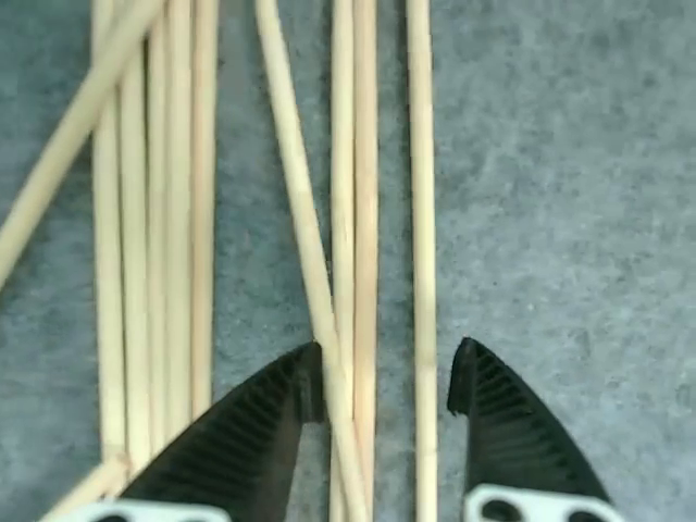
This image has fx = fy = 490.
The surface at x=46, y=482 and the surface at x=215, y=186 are 8.7 cm apart.
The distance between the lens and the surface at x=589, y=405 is 14.0 cm.
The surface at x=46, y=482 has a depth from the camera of 12.5 cm.
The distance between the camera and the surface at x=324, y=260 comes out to 12.2 cm.
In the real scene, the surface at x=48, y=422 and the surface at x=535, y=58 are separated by 15.7 cm, point to point.
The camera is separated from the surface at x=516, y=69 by 13.0 cm.
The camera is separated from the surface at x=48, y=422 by 12.4 cm.
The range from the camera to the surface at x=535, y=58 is 13.1 cm.
